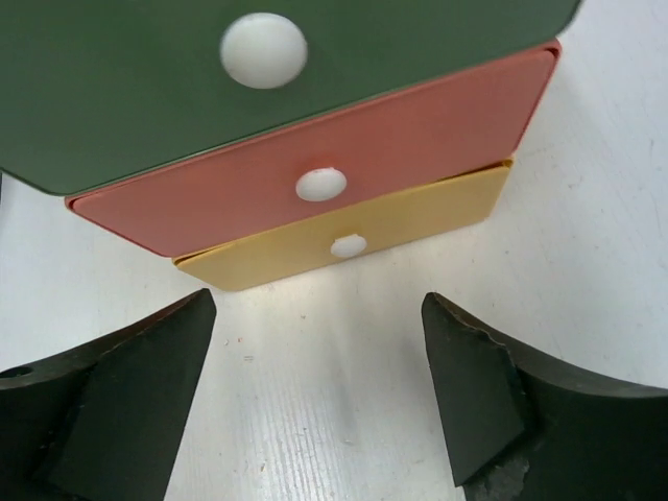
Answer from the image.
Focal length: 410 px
Query: Compute the distance along the gripper's forward axis from the finger tips to the yellow drawer at column 362, row 229. Answer in mm. Answer in JSON.
Result: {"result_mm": 78}
Query: Suppose you drive the end effector forward by 9 millimetres. Would you still come up short of the white knob at column 263, row 46? Answer in JSON.
Result: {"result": true}
Query: Sideways distance, fingertips to the white knob at column 263, row 46, in mm? Answer in JSON. Count right as positive.
Result: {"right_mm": -11}
Query: Is the yellow drawer at column 362, row 229 leftwards compared to the claw? Answer in JSON.
Result: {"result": false}
